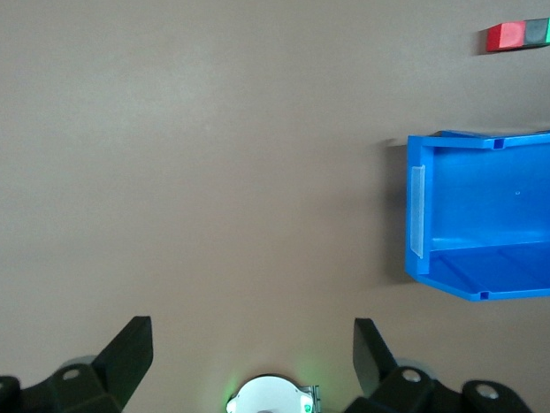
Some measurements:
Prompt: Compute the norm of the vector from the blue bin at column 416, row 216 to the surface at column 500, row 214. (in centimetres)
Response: 18 cm

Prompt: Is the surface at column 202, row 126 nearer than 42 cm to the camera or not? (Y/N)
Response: N

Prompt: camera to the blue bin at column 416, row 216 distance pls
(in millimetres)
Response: 550 mm

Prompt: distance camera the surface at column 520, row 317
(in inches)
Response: 26 in

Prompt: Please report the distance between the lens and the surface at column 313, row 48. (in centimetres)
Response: 53 cm

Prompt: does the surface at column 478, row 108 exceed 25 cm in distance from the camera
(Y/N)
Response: Y

